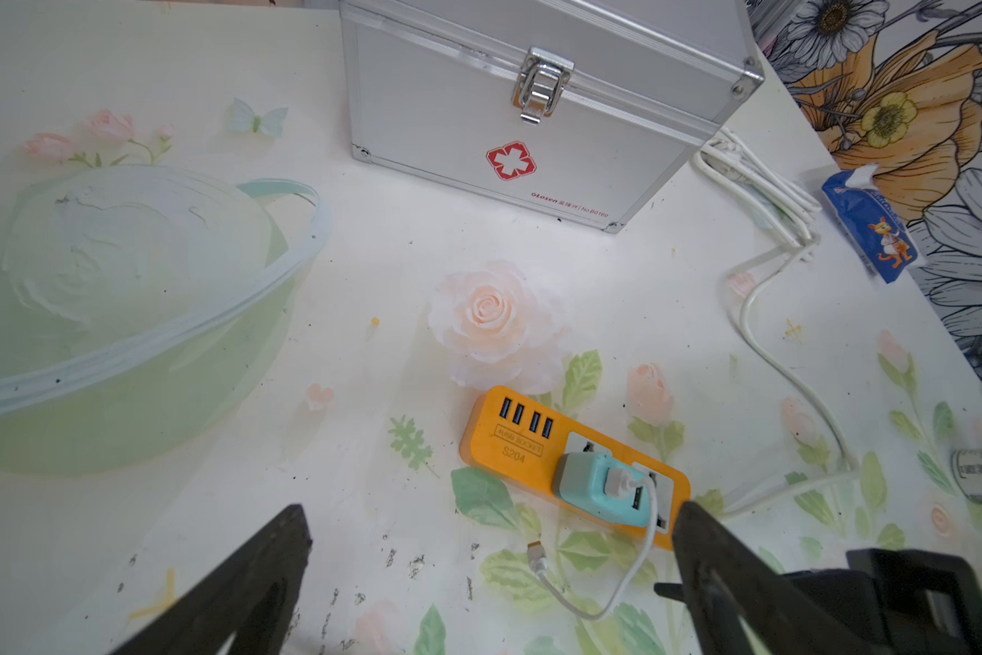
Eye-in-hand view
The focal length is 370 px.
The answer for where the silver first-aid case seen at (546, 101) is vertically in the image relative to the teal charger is up.
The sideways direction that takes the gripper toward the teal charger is right.
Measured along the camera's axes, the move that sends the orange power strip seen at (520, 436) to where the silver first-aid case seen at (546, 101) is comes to 17 mm to the right, 204 mm up and 3 mm back.
